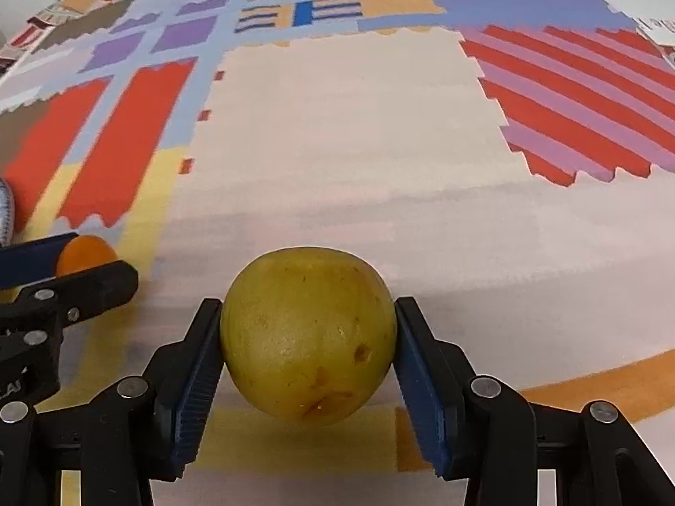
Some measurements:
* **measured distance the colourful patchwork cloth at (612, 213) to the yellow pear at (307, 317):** 17.5 centimeters.
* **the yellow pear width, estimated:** 4.2 centimeters.
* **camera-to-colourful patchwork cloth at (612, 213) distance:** 17.0 centimeters.
